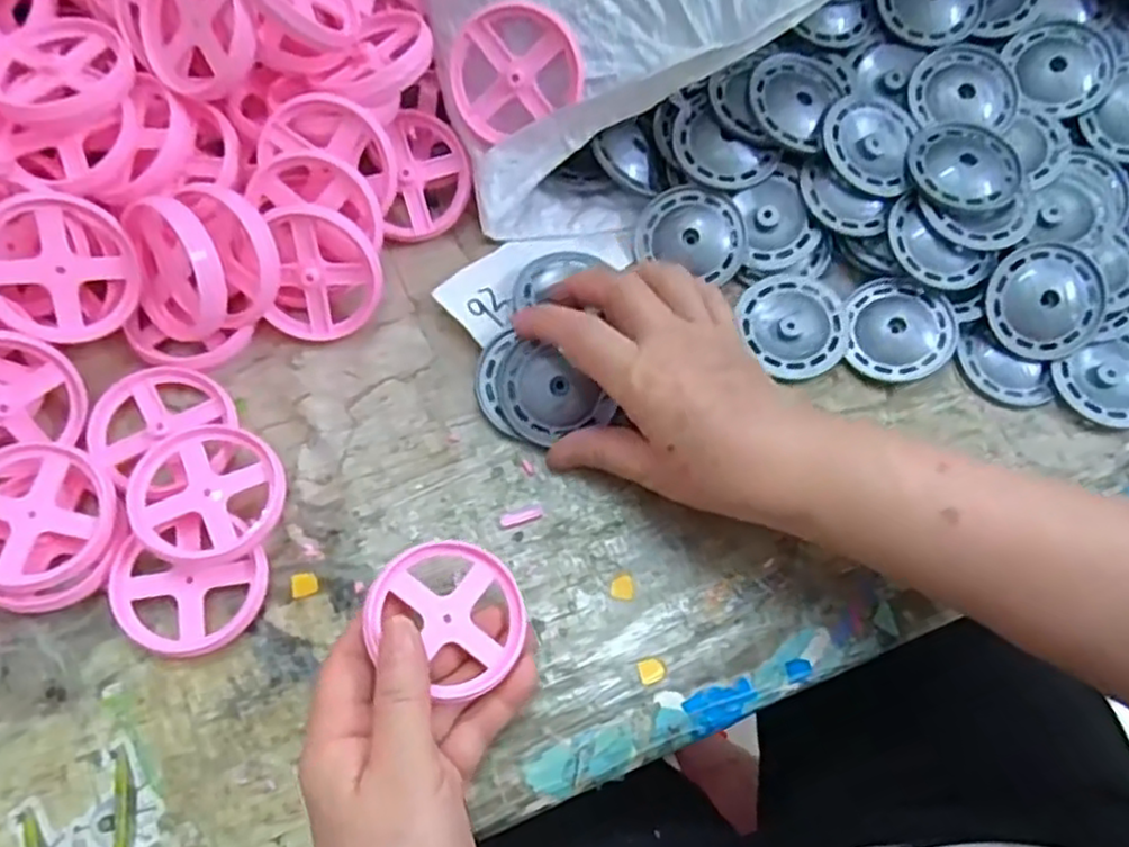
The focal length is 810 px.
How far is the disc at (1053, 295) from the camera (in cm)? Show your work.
Edges: (985, 302), (1107, 302)
Real span ≈ 6.1 cm
Span in the image = 1107 - 985 = 122 px
Distance from the camera = focal length * real span / span in the image = 810 * 6.1 / 122 = 40.5 cm
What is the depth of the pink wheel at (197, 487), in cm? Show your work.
Edges: (125, 495), (286, 495)
Real span ≈ 7.2 cm
Span in the image = 286 - 125 = 161 px
Distance from the camera = focal length * real span / span in the image = 810 * 7.2 / 161 = 36.2 cm
